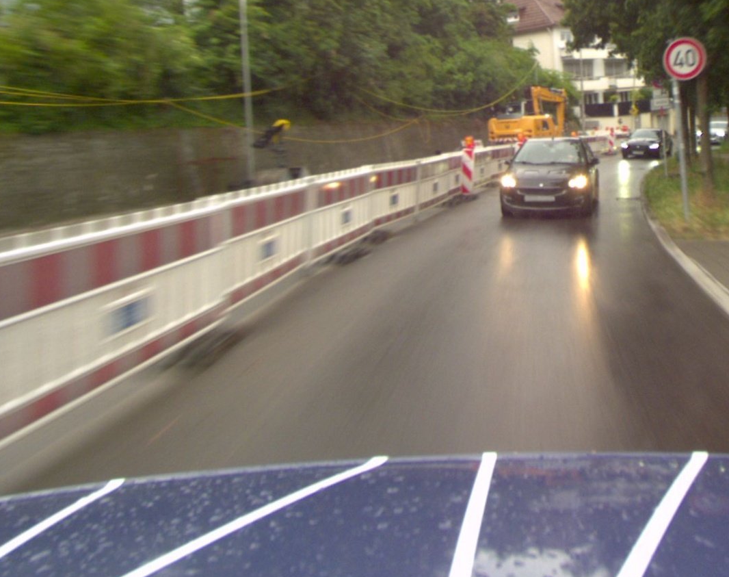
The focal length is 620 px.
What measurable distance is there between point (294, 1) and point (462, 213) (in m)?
12.1

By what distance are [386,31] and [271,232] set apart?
22631 millimetres

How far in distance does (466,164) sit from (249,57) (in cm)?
864

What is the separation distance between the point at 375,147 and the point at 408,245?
1815 centimetres

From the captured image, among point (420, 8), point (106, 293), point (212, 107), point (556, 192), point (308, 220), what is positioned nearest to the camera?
point (106, 293)

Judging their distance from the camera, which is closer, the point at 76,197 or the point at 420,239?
the point at 420,239

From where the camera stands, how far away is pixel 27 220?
13689 millimetres

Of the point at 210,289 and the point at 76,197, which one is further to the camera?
the point at 76,197

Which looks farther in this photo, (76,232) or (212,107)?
(212,107)

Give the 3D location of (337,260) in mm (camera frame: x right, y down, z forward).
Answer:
(-269, -357, 7930)

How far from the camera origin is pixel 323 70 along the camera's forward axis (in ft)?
75.6

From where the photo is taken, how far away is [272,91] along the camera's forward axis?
20085 mm

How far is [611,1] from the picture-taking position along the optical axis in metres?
14.3

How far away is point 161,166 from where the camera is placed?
17068mm

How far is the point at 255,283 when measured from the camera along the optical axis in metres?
6.00

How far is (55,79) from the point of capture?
46.4 ft

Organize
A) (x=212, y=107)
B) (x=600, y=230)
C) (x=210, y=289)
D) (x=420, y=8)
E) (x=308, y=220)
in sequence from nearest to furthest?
1. (x=210, y=289)
2. (x=308, y=220)
3. (x=600, y=230)
4. (x=212, y=107)
5. (x=420, y=8)

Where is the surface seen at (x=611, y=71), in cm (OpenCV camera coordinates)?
(2332, -1989, 5325)

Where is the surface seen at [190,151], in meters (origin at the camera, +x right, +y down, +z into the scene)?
(-4.65, -3.83, 18.09)

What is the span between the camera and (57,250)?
12359 mm

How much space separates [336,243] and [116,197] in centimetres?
960

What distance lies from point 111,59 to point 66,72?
3.30 feet

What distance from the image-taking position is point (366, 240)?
8.90m
